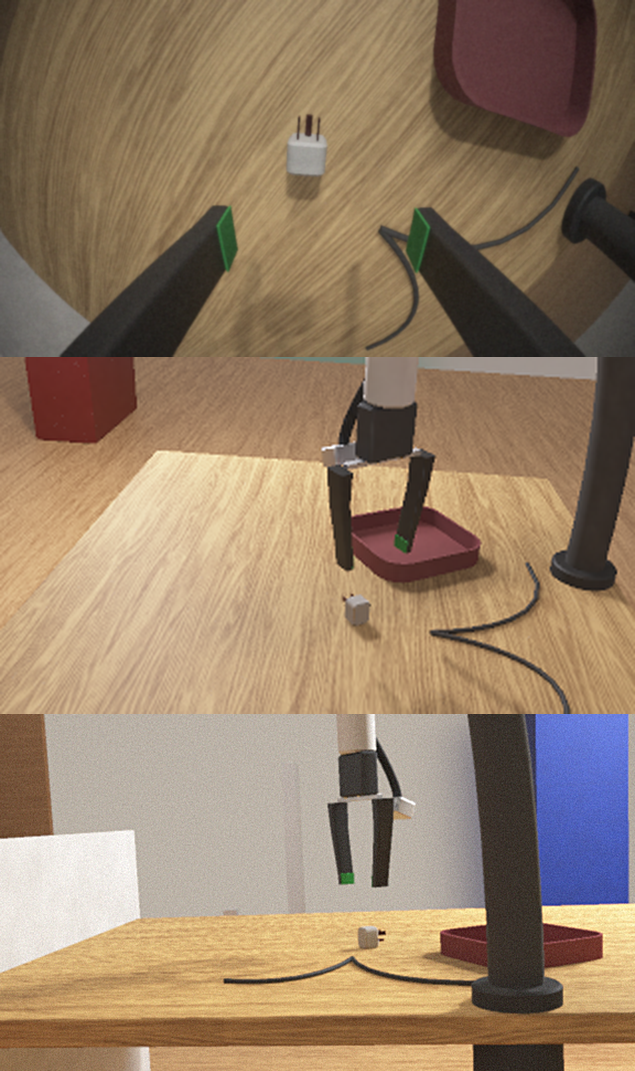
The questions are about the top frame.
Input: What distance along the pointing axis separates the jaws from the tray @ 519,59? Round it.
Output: 9 centimeters
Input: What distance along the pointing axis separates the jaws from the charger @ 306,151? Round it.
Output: 6 centimeters
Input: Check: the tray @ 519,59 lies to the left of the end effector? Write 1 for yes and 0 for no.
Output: 0
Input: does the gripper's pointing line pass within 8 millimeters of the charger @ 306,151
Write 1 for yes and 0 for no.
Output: 0
